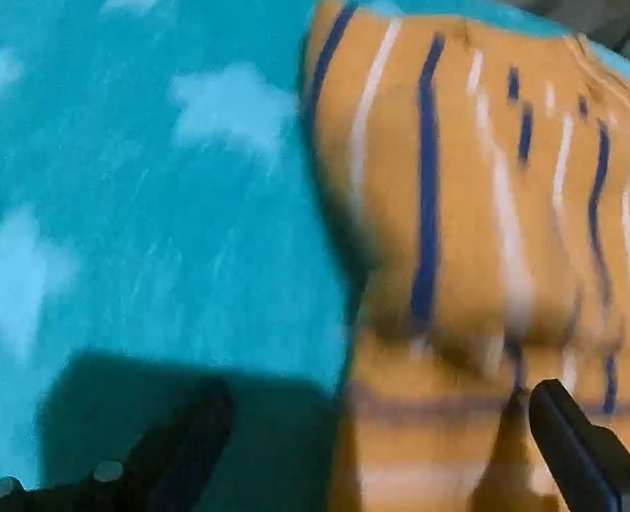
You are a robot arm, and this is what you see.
Measured from the camera, the teal star blanket near x=78, y=220 is 13.4cm away.
Pixel x=22, y=246 lies at roughly 12.7cm from the camera.
Between pixel x=228, y=81 and pixel x=485, y=479, the one that comes first in depth is pixel x=485, y=479.
distance from pixel x=392, y=6 to the teal star blanket near x=78, y=220 is roughly 19.7cm
The camera is separated from pixel x=303, y=275 by 13.6cm.
